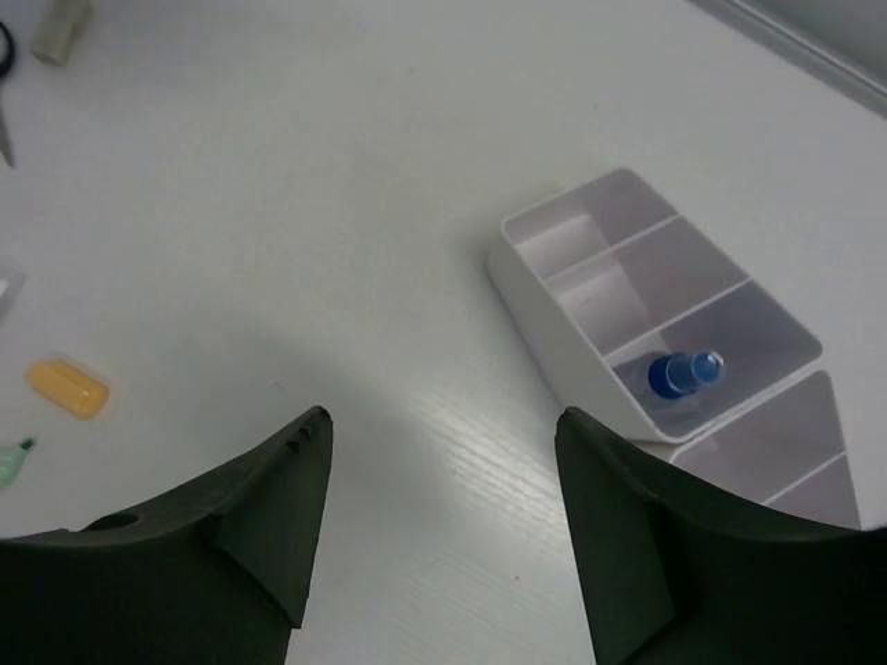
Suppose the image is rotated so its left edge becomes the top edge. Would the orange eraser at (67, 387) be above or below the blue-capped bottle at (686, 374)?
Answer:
above
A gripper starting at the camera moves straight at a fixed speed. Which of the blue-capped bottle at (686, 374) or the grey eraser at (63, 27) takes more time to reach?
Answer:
the grey eraser
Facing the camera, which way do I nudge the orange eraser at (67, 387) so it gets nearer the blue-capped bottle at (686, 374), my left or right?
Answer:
left
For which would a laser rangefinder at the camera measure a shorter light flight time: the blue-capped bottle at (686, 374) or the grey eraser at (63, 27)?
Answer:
the blue-capped bottle
